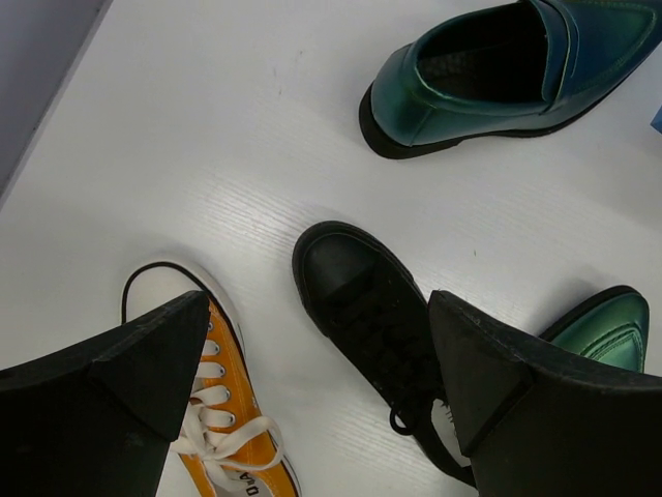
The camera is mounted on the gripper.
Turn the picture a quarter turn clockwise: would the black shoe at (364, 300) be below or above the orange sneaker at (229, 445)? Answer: below
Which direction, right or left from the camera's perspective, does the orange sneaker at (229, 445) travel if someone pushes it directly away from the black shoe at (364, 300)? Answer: left
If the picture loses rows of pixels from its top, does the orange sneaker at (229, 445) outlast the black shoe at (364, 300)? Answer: yes
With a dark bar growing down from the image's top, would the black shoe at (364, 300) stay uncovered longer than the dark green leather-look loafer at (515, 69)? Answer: yes
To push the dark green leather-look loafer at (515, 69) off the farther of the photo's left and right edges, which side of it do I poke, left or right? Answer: right
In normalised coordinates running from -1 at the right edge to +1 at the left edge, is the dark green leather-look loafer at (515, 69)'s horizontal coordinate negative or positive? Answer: negative
